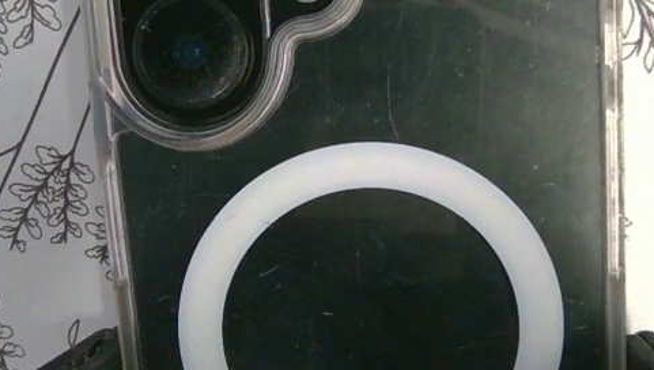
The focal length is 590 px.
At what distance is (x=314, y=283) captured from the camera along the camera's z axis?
0.085 meters

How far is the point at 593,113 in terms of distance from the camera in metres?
0.080

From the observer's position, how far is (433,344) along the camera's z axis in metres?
0.085

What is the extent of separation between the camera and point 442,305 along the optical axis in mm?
84

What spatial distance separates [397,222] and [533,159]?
21 mm

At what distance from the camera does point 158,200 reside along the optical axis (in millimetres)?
85

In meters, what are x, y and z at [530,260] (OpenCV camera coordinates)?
(0.029, 0.011, 0.082)

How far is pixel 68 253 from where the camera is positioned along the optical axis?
0.330 feet

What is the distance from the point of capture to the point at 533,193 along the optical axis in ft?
0.267

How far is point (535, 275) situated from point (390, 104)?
0.104ft

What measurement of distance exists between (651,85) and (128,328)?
8.9cm

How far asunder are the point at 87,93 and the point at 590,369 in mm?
88

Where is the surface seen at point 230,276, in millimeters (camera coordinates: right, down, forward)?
(-13, 13, 86)

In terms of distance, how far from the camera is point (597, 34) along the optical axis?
7.9 cm

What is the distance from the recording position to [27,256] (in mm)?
101

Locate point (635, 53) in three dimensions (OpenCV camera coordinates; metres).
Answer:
(0.048, -0.020, 0.087)

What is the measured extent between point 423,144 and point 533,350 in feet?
0.111
